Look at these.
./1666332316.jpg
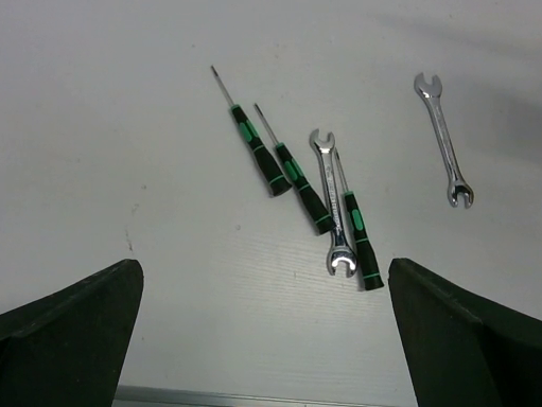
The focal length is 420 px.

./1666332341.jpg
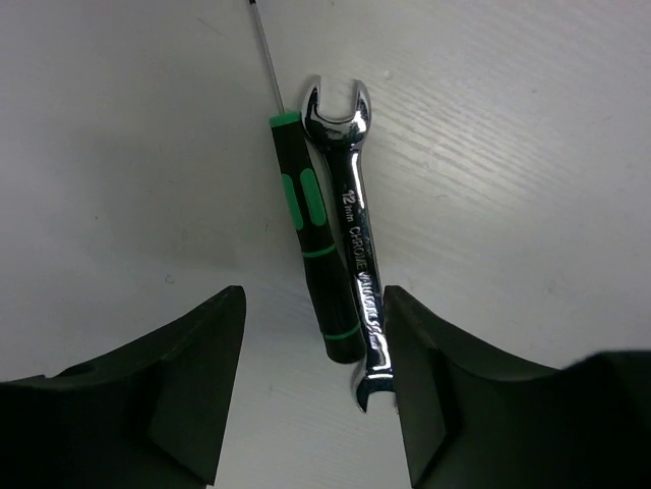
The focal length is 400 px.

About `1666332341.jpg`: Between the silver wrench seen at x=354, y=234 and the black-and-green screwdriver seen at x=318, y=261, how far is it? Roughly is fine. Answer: around 18mm
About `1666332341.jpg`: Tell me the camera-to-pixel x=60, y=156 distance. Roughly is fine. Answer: around 145mm
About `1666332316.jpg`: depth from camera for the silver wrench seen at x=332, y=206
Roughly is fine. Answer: around 406mm
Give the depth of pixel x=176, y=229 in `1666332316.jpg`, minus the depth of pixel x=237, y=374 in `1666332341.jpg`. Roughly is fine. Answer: 188mm
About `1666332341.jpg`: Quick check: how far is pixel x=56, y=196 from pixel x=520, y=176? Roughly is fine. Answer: around 179mm
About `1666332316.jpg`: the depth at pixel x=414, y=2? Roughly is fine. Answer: around 494mm
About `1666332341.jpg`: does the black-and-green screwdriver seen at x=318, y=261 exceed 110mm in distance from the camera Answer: yes
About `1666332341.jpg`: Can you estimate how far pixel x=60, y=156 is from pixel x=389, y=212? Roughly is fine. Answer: around 125mm
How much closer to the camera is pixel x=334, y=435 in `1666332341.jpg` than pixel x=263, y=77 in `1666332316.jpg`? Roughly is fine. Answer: 225mm
